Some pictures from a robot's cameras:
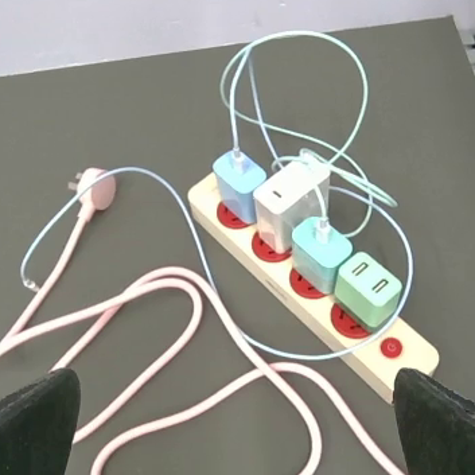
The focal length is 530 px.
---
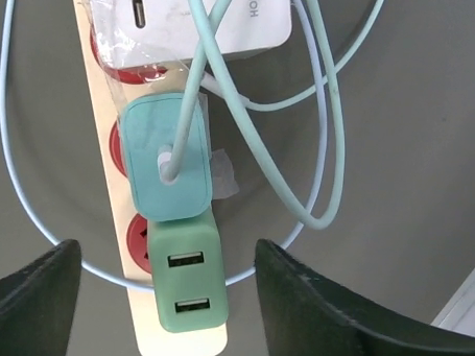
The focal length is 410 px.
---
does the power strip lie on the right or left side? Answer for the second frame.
Left.
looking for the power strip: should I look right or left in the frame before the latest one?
Right.
